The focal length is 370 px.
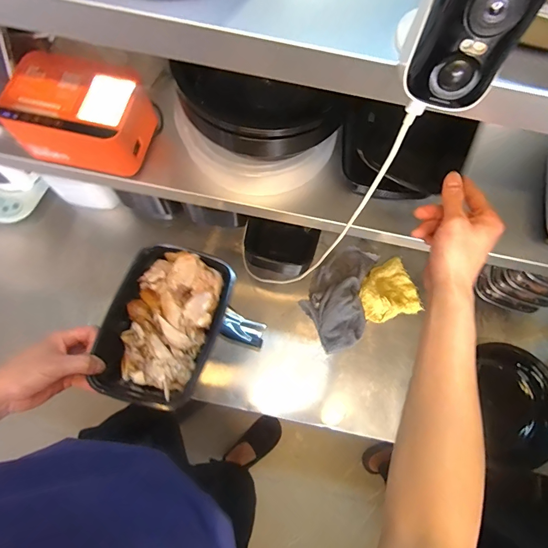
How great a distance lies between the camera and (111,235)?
901mm

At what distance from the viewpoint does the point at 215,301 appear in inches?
19.46

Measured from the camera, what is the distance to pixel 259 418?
1.409 meters

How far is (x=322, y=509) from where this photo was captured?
127.3 centimetres

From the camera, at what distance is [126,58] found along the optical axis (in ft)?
1.715

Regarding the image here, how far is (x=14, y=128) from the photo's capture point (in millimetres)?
478

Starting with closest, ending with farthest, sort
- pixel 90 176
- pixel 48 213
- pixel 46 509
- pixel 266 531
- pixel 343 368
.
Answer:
pixel 46 509 < pixel 90 176 < pixel 343 368 < pixel 48 213 < pixel 266 531

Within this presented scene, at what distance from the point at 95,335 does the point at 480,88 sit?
0.468 m

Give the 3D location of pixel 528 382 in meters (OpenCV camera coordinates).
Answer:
(0.486, 0.207, 0.697)

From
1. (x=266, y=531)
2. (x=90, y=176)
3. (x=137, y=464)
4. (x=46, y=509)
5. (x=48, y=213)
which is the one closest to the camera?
(x=46, y=509)

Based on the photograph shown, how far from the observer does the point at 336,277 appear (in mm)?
785

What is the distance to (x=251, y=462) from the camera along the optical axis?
1.350m

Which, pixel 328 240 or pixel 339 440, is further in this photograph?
pixel 339 440

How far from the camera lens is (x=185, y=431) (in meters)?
1.384

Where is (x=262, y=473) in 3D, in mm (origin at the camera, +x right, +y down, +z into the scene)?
(-44, 744, 1362)

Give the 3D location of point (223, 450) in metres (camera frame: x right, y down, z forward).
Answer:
(-0.192, 0.667, 1.384)

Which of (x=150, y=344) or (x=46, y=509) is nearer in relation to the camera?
(x=46, y=509)

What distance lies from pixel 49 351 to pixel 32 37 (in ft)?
1.409

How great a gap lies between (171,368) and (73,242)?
59.4 cm

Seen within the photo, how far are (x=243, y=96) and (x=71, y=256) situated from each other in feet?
2.268

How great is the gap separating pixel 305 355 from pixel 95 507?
488 mm

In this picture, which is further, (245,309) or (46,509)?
(245,309)

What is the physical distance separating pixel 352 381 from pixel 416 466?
0.413 metres
